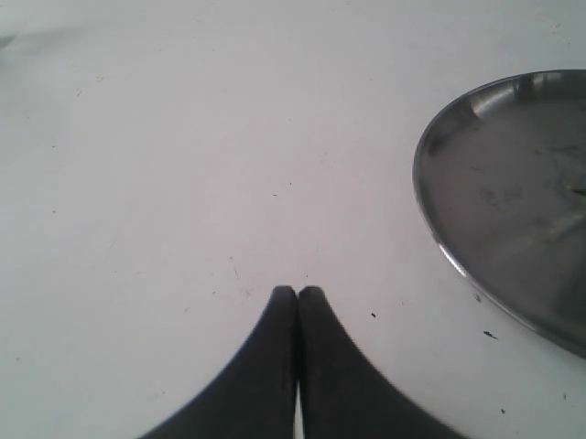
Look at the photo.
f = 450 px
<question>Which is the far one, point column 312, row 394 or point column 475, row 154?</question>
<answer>Point column 475, row 154</answer>
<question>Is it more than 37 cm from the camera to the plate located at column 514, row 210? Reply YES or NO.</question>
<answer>NO</answer>
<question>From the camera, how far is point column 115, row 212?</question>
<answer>31.2 cm</answer>
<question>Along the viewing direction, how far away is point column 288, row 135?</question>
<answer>36.1 cm</answer>
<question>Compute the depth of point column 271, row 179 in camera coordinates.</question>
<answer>32.4 cm</answer>
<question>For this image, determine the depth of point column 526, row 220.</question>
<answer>27.7 cm</answer>
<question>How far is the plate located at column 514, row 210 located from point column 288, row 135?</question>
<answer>17.1 cm</answer>
